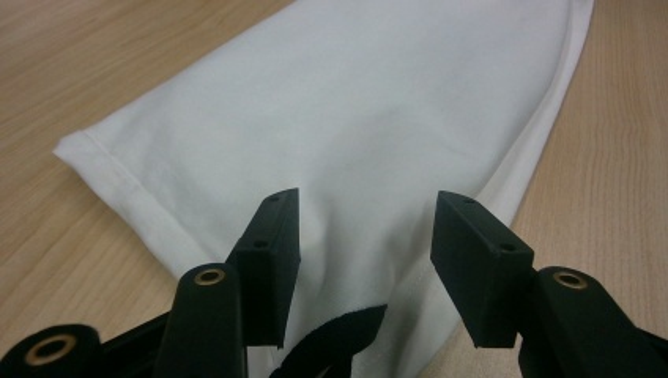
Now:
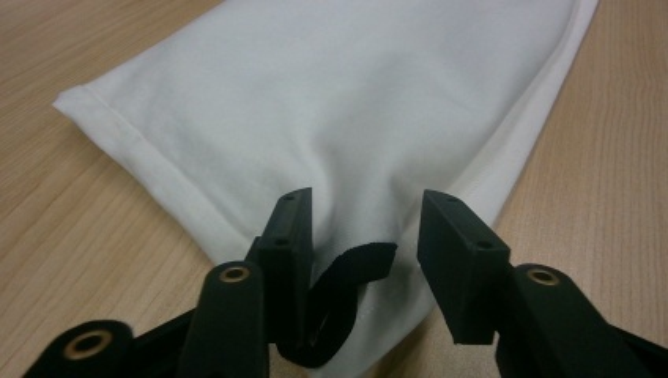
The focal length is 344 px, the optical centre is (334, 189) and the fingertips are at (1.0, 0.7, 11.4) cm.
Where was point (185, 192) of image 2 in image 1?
[181, 242]
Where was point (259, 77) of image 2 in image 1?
[256, 120]
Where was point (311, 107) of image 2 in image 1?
[307, 151]
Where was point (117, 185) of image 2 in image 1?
[114, 231]
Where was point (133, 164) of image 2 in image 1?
[129, 213]
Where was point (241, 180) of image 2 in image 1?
[236, 230]
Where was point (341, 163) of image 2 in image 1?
[336, 211]
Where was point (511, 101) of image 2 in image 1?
[506, 147]
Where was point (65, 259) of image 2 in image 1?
[60, 310]
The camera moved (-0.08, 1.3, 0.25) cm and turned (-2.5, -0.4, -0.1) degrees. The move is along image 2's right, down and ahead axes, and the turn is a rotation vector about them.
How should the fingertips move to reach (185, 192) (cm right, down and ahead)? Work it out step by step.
In image 1: (181, 242)
Lens distortion: small
Without the rotation = (181, 242) rotated by (2.5, 0.4, 0.1) degrees = (185, 226)
Parallax in y = 226 − 192 = 34 px
Pixels from centre = 226 − 189 = 37 px
Depth = (focal length × move down − pixels from centre × move ahead) ÷ parallax = (344 × 1.3 − 37 × 0.25) ÷ 34 = (447.2 − 9.25) ÷ 34 = 437.95 ÷ 34 = 12.9 cm
Right of the camera = (x − centre x) × depth ÷ focal length = (185 − 334) × 12.9 ÷ 344 = -5.6 cm
Down from the camera = (y − centre y) × depth ÷ focal length = (192 − 189) × 12.9 ÷ 344 = 0.1 cm
From the fingertips = (right, down, depth) − fingertips = (-5.6, 0.1, 12.9) − (1.0, 0.7, 11.4) = (-6.6, -0.6, 1.5) cm
Would closing now pinch that exact spot? no
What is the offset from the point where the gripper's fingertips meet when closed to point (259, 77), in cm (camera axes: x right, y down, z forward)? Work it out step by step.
In image 1: (256, 120)
Lens distortion: small
Without the rotation = (256, 120) rotated by (2.5, 0.4, 0.1) degrees = (258, 104)
Parallax in y = 104 − 77 = 27 px
Pixels from centre = 104 − 189 = -85 px
Depth = (focal length × move down − pixels from centre × move ahead) ÷ parallax = (344 × 1.3 − (-85) × 0.25) ÷ 27 = (447.2 − (-21.25)) ÷ 27 = 468.45 ÷ 27 = 17.3 cm
Right of the camera = (x − centre x) × depth ÷ focal length = (259 − 334) × 17.3 ÷ 344 = -3.8 cm
Down from the camera = (y − centre y) × depth ÷ focal length = (77 − 189) × 17.3 ÷ 344 = -5.6 cm
From the fingertips = (right, down, depth) − fingertips = (-3.8, -5.6, 17.3) − (1.0, 0.7, 11.4) = (-4.8, -6.3, 5.9) cm
Would closing now pinch that exact spot? no
